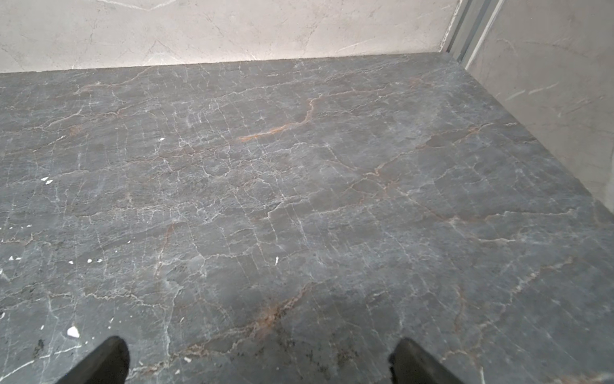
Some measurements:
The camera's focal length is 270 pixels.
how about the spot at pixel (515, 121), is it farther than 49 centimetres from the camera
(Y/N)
N.

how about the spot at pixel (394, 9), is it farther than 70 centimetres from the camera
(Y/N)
N.

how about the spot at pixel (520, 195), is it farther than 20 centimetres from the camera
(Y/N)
Y.

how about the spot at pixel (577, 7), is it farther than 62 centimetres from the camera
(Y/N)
N.

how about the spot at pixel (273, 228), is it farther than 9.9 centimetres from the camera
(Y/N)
Y.

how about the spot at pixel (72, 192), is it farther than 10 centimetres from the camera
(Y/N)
Y.

